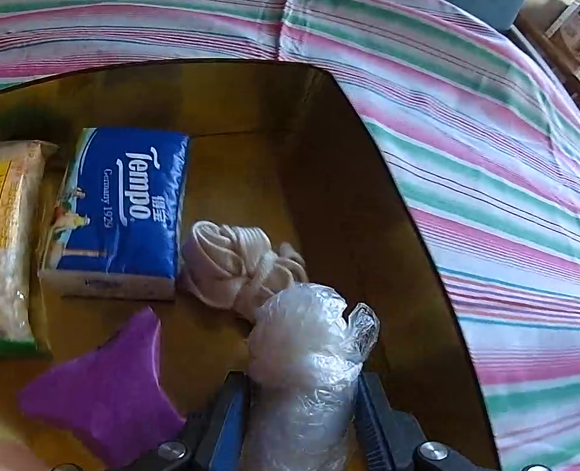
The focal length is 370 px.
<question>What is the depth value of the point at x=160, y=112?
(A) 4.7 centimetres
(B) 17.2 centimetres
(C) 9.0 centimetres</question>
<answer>B</answer>
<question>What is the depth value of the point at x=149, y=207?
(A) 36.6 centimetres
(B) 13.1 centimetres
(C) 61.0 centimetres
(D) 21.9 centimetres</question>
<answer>B</answer>
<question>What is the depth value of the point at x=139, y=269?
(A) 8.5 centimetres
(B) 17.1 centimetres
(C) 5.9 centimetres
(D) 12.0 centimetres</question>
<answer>D</answer>
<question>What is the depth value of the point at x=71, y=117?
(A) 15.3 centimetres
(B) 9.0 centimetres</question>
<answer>A</answer>
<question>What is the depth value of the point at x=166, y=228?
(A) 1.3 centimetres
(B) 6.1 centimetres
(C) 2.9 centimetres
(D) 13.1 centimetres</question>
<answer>D</answer>
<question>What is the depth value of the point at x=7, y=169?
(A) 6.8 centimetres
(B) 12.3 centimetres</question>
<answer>B</answer>
